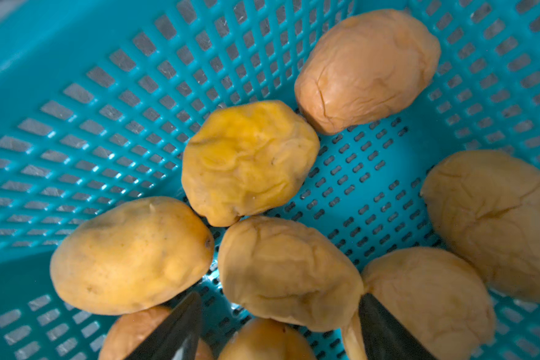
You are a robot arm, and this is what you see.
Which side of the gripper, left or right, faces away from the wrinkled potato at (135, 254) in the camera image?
Right
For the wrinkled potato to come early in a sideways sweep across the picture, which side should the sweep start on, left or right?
Left
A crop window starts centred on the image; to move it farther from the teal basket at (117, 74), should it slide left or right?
Right
